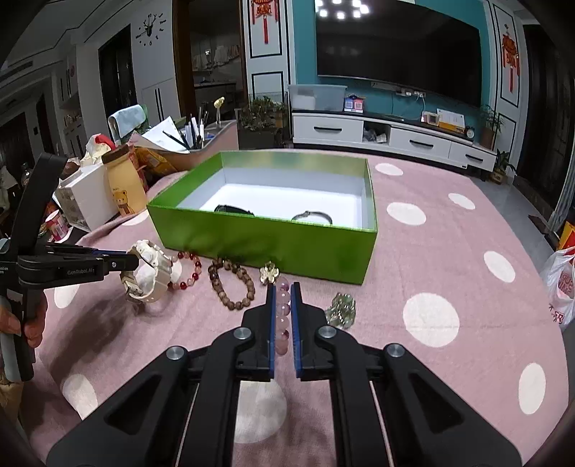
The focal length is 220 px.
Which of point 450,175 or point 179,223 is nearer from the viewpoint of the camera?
point 179,223

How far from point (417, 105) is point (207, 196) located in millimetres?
2164

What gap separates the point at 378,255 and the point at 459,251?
0.465ft

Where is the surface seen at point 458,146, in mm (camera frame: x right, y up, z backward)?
(1562, 783, -1418)

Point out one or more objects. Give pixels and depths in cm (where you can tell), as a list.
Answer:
- green box (259,241): 22.9 cm
- gold brooch (270,272): 23.8 cm
- pink bead bracelet (283,316)
- pink dotted cloth (449,234): 28.9 cm
- brown bead bracelet (232,284)
- red bead bracelet (185,273)

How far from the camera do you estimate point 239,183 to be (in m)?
0.434

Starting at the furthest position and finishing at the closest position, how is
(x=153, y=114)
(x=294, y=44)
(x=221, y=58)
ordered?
(x=221, y=58)
(x=153, y=114)
(x=294, y=44)

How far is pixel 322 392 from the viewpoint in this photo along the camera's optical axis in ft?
0.475

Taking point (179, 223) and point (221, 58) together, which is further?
point (221, 58)

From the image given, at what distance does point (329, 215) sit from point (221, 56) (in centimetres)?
433.7

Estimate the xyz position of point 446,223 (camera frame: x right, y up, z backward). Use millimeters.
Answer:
(285, 18, -312)

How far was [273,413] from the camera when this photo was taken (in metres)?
0.132

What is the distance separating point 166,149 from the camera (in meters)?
0.424

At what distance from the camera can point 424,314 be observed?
190 millimetres

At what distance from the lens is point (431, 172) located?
481mm

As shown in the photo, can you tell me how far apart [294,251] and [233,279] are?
8.1cm

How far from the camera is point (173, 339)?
18.3cm

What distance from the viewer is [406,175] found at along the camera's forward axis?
463mm
